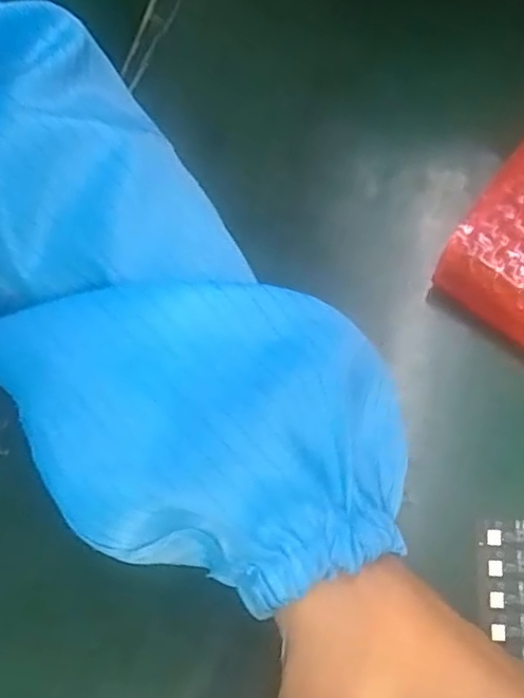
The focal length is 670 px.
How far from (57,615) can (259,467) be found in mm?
129

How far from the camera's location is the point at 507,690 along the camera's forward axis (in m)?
0.16

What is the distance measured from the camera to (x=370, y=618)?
16.6cm

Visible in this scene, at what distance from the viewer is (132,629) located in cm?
24.2

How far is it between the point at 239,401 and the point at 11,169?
10.3 centimetres

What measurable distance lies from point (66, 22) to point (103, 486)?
16.2 cm

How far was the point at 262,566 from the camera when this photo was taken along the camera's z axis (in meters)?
0.17

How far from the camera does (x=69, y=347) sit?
0.668ft

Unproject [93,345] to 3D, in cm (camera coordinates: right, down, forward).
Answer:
(-4.4, 0.2, 20.0)

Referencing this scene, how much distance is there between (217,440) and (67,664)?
0.13 meters

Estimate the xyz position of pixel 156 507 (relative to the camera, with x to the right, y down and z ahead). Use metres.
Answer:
(-0.024, 0.041, 0.167)

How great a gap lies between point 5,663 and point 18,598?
0.074 ft

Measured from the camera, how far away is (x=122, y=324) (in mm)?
198

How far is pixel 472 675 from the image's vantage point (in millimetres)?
163

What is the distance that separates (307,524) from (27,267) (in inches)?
4.77

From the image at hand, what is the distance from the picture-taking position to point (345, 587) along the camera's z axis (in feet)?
0.56

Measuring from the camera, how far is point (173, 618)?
242 mm

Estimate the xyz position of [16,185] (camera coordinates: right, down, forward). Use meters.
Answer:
(-0.068, -0.044, 0.224)
